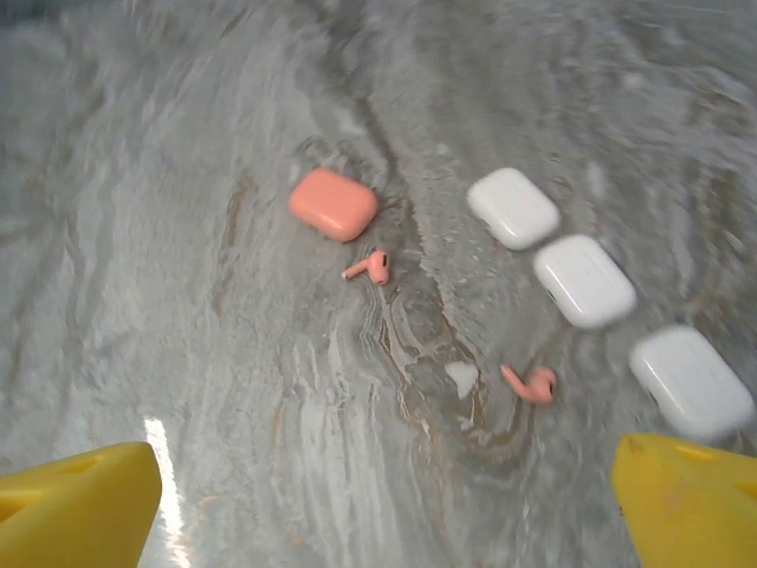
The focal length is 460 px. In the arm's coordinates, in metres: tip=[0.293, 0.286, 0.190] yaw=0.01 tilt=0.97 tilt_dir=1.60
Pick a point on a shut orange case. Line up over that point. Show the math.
Shut orange case: at (332, 204)
Going straight down, the gripper lands at: (398, 511)
Gap right in the picture: about -0.039 m
Gap up in the picture: about 0.188 m
Picture right, in the arm's axes = (cos(yaw), sin(yaw)) = (cos(0.01), sin(0.01)) = (1.000, 0.010)
Picture up, in the arm's axes = (-sin(yaw), cos(yaw)) = (-0.010, 1.000)
Move = gap right * picture right + gap up * picture up = -0.039 * (1.000, 0.010) + 0.188 * (-0.010, 1.000) = (-0.041, 0.188) m
Goal = tip + move = (0.293, 0.286) + (-0.041, 0.188) = (0.252, 0.474) m
Distance to move = sqrt((-0.041)^2 + 0.188^2) = 0.192 m
Lined up already (within 0.02 m)? 0.192 >= 0.02, so no
